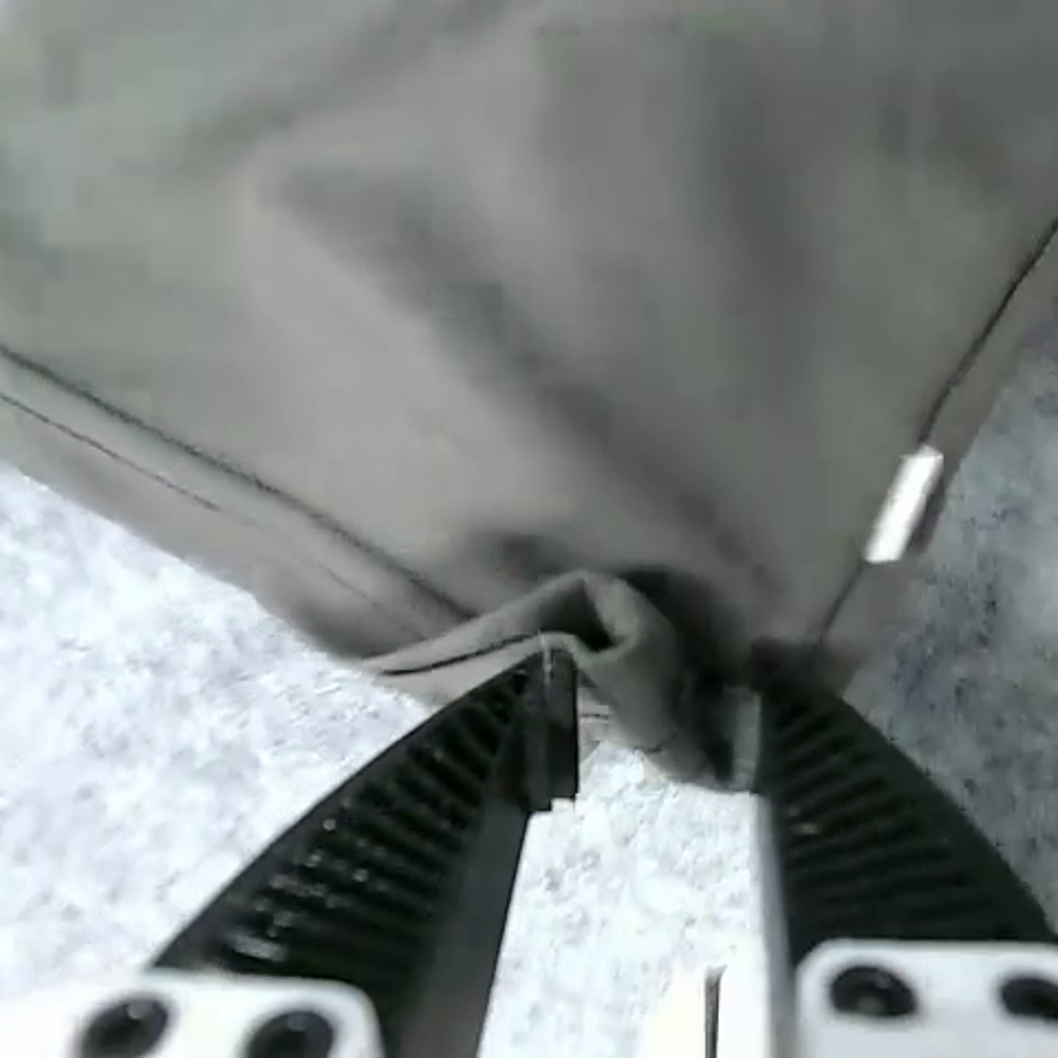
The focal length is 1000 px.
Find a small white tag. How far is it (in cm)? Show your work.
Pixel: (904, 503)
Endpoints: (876, 562), (933, 448)
Apparent size = sqrt((933 - 876)**2 + (562 - 448)**2) = 127 px
Real size ~ 1.9 cm
Distance = focal length * real size / apparent size = 1000 * 1.9 / 127 = 15.0 cm
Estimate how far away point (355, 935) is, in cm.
8.2
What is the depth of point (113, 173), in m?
0.161
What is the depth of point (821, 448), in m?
0.148
